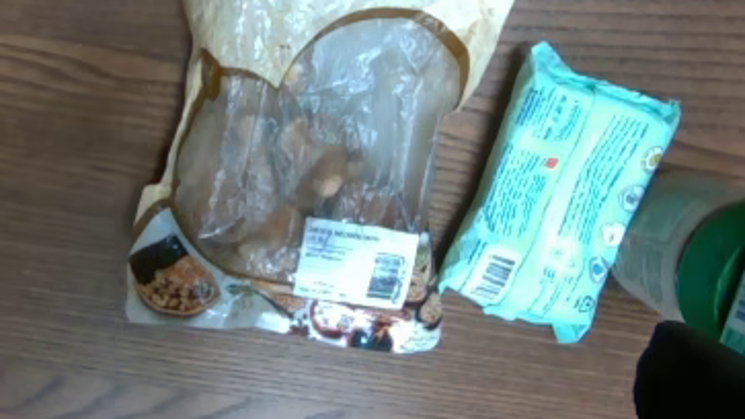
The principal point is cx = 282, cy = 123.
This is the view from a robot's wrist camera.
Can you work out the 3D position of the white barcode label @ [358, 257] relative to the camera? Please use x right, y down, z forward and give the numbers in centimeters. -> (3.3, 5.7, 28.5)
